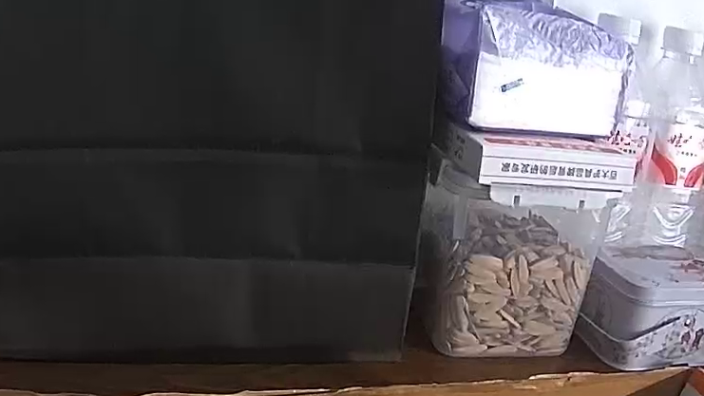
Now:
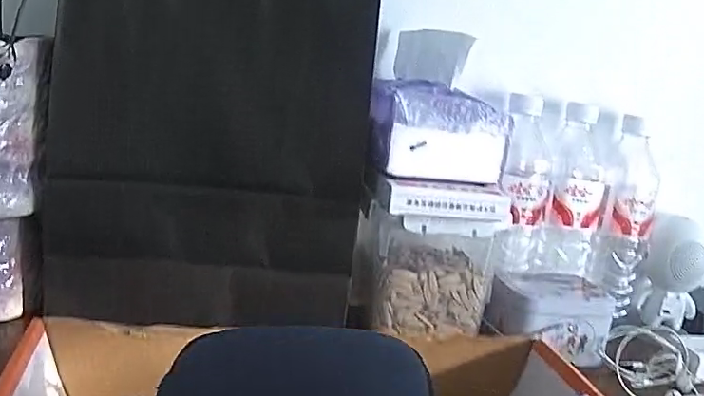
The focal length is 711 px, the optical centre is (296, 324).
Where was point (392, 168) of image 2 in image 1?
[478, 117]
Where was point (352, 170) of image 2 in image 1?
[417, 119]
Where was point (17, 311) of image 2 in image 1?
out of view
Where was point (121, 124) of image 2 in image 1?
[79, 67]
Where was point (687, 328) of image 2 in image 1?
out of view
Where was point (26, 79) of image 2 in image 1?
out of view
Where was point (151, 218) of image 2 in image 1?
[130, 199]
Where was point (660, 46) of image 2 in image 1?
out of view
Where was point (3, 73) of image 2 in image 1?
out of view
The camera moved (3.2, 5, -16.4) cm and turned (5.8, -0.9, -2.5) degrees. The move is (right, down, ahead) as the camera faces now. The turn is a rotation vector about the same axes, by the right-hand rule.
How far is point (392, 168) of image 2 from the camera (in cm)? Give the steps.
Match in image 1: (478, 117)
Lens distortion: too large to triangulate
Depth ~ 52.1 cm
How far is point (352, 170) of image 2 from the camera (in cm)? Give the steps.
Match in image 1: (417, 119)
Lens distortion: too large to triangulate
Depth ~ 54.0 cm
